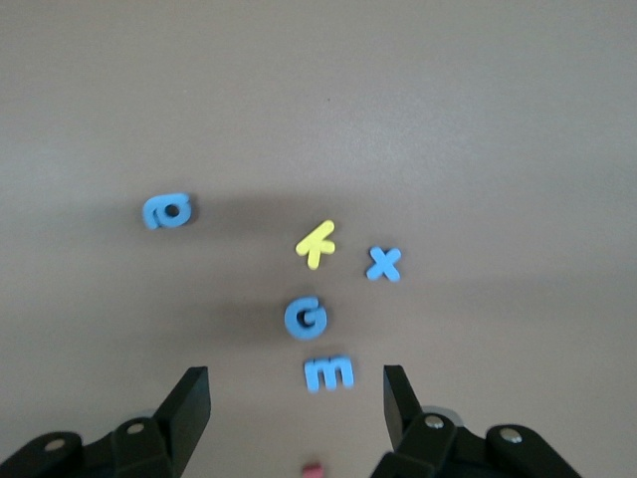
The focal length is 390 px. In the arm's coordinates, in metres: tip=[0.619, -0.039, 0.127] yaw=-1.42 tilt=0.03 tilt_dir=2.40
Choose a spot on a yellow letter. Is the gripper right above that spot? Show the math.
Yellow letter: pixel (316, 243)
Where the gripper would land: (308, 297)
Error right in the picture ≈ 0.006 m
Error up in the picture ≈ 0.042 m
Picture right, in the arm's axes = (cos(yaw), sin(yaw)) = (cos(-1.42), sin(-1.42)) = (0.150, -0.989)
Picture up, in the arm's axes = (-sin(yaw), cos(yaw)) = (0.989, 0.150)
Move = error right * picture right + error up * picture up = 0.006 * (0.150, -0.989) + 0.042 * (0.989, 0.150) = (0.042, 0.000) m
New position = tip + move = (0.619, -0.039) + (0.042, 0.000) = (0.661, -0.039) m
Distance to move = sqrt(0.042^2 + 0.000^2) = 0.042 m
Lined up (within 0.02 m)? 0.042 >= 0.02, so no
